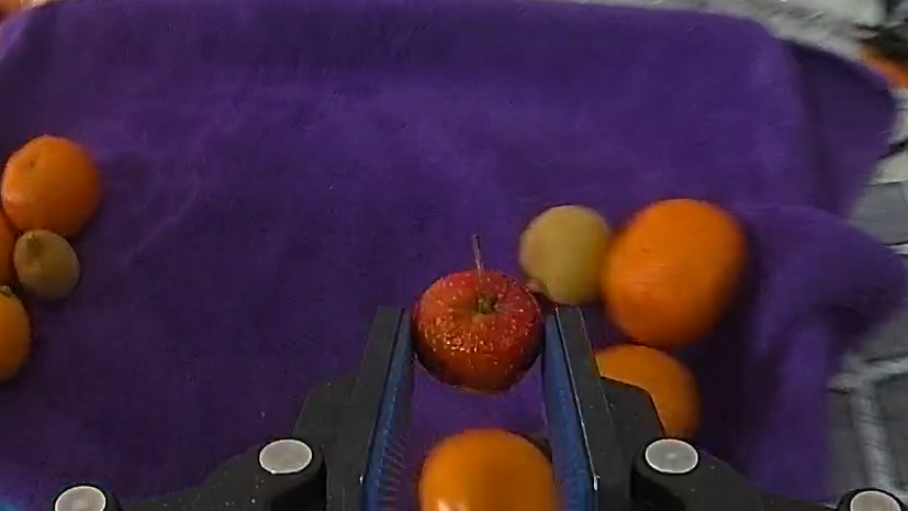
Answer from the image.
Q: If the image centre were the origin and the x-axis pointed left, would the purple towel at [296, 154]'s x value be positive or negative?
A: Positive
Q: If air were blown at the orange at [674, 268] from the photo's middle outward, which way would the orange at [674, 268] be pushed, left or right?
A: Right
Q: Pulling the orange at [674, 268] toward the side edge of the photo it's closest to: left or right?
A: Right
